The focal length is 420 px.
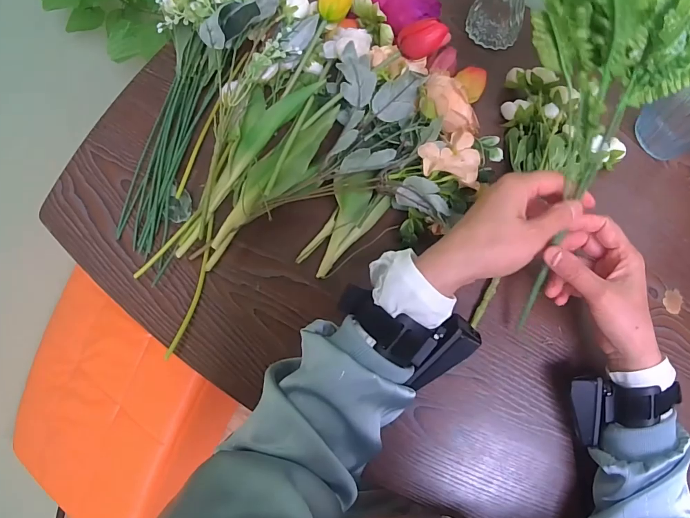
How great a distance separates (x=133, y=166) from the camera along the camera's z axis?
1.412 ft

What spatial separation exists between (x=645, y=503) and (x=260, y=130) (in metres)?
0.49

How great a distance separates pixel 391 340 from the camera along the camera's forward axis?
0.932ft

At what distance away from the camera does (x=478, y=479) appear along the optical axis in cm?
33.1

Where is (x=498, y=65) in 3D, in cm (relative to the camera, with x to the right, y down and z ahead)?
(17.0, -22.9, 43.6)

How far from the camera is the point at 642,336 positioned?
0.873ft

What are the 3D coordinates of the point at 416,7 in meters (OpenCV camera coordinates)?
(0.061, -0.265, 0.386)

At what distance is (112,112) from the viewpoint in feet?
1.53

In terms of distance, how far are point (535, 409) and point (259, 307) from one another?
270mm

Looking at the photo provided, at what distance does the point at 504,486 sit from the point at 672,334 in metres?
0.24

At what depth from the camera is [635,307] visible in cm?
26.9

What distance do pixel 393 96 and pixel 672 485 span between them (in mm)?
420

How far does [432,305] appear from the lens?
11.07 inches

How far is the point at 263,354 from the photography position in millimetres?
372

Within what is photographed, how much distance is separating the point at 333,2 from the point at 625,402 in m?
0.47

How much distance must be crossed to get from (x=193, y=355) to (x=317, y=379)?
0.16 meters

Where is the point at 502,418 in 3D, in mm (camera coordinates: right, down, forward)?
(136, 145, 343)

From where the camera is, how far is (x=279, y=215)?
16.28 inches
